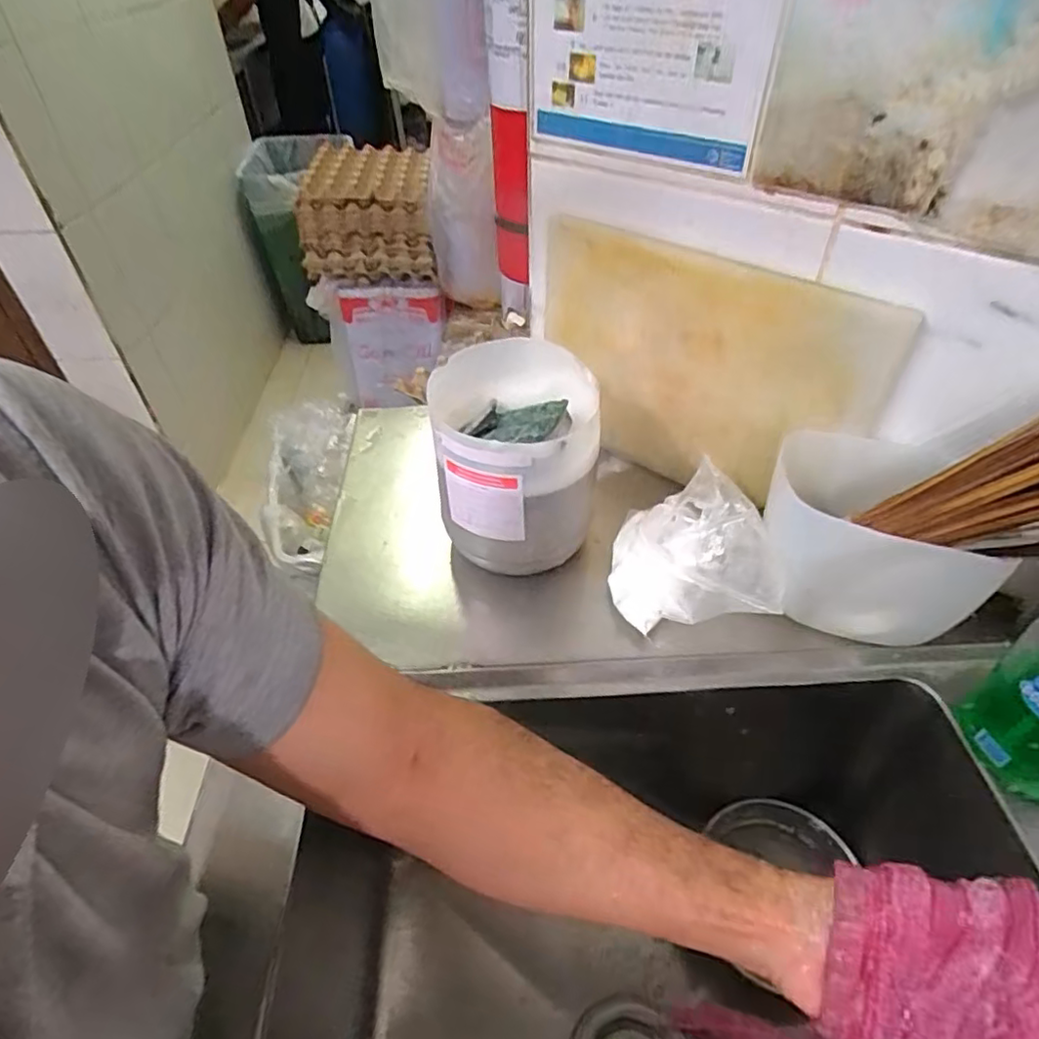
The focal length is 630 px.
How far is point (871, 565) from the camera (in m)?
0.489
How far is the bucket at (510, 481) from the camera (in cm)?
59.2
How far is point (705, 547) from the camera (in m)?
0.546
